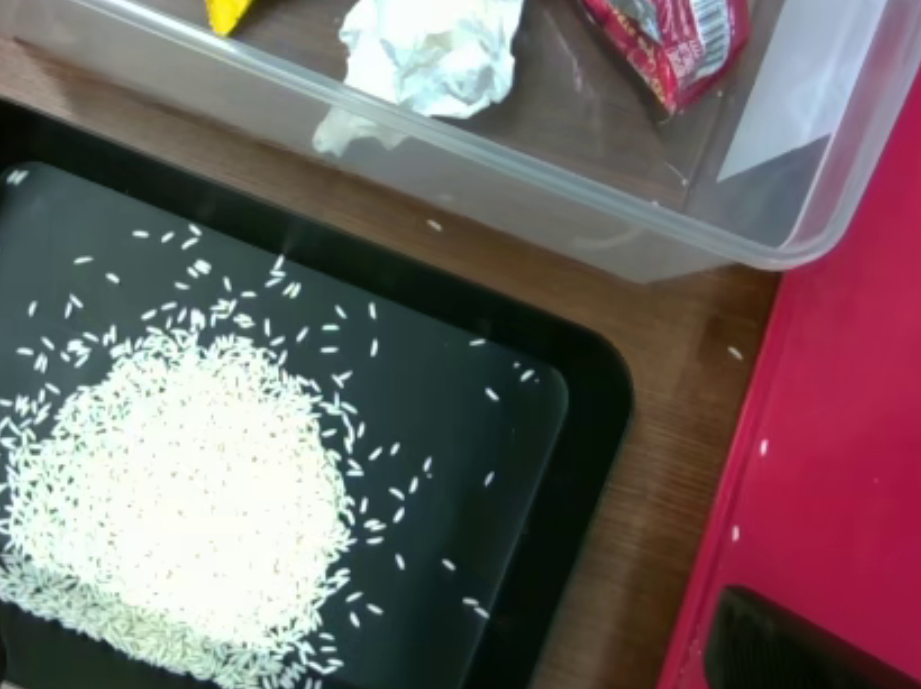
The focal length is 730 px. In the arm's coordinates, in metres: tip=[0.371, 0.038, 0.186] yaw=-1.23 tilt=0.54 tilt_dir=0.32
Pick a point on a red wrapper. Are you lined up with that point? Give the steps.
Red wrapper: at (666, 5)
Where the gripper would land: (350, 493)
Error right in the image ≈ 0.107 m
Error up in the image ≈ 0.173 m
Image right, in the arm's axes = (cos(yaw), sin(yaw)) = (cos(-1.23), sin(-1.23)) = (0.334, -0.942)
Image up, in the arm's axes = (-sin(yaw), cos(yaw)) = (0.942, 0.334)
Move = error right × image right + error up × image up = 0.107 × (0.334, -0.942) + 0.173 × (0.942, 0.334) = (0.199, -0.043) m
New position = tip + move = (0.371, 0.038) + (0.199, -0.043) = (0.570, -0.005) m
Distance to move = √(0.199² + (-0.043)²) = 0.204 m
Lined up (within 0.02 m)? 0.204 ≥ 0.02, so no
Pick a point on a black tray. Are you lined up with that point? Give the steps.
Black tray: at (436, 669)
Where the gripper would land: (350, 493)
Error right in the image ≈ 0.035 m
Error up in the image ≈ -0.069 m
Image right, in the arm's axes = (cos(yaw), sin(yaw)) = (cos(-1.23), sin(-1.23)) = (0.334, -0.942)
Image up, in the arm's axes = (-sin(yaw), cos(yaw)) = (0.942, 0.334)
Move = error right × image right + error up × image up = 0.035 × (0.334, -0.942) + (-0.069) × (0.942, 0.334) = (-0.053, -0.056) m
New position = tip + move = (0.371, 0.038) + (-0.053, -0.056) = (0.318, -0.018) m
Distance to move = √((-0.053)² + (-0.056)²) = 0.077 m
Lined up (within 0.02 m)? 0.077 ≥ 0.02, so no
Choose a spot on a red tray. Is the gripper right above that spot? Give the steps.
Red tray: at (895, 517)
Where the gripper would land: (350, 493)
Error right in the image ≈ 0.220 m
Error up in the image ≈ -0.008 m
Image right, in the arm's axes = (cos(yaw), sin(yaw)) = (cos(-1.23), sin(-1.23)) = (0.334, -0.942)
Image up, in the arm's axes = (-sin(yaw), cos(yaw)) = (0.942, 0.334)
Move = error right × image right + error up × image up = 0.220 × (0.334, -0.942) + (-0.008) × (0.942, 0.334) = (0.066, -0.210) m
New position = tip + move = (0.371, 0.038) + (0.066, -0.210) = (0.437, -0.172) m
Distance to move = √(0.066² + (-0.210)²) = 0.220 m
Lined up (within 0.02 m)? 0.220 ≥ 0.02, so no
